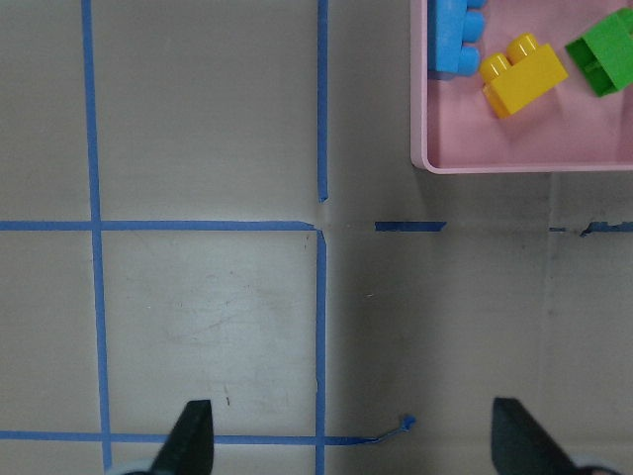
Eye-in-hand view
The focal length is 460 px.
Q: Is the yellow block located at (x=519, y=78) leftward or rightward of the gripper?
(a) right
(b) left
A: (a) right
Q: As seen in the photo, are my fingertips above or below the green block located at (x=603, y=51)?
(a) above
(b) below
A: (b) below
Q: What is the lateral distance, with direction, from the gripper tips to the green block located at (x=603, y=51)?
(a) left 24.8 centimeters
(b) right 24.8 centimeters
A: (b) right 24.8 centimeters
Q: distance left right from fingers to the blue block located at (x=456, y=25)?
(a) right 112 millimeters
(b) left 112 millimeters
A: (a) right 112 millimeters
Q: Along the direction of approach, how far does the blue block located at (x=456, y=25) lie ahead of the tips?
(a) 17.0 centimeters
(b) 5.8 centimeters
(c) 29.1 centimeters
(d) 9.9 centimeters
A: (c) 29.1 centimeters
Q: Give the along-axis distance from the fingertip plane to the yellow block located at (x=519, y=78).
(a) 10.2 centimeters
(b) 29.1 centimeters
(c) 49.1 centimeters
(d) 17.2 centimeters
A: (b) 29.1 centimeters
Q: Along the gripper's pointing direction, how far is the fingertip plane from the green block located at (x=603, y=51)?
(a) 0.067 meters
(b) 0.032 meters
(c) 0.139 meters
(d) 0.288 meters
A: (d) 0.288 meters
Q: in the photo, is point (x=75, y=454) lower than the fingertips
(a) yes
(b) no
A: (a) yes
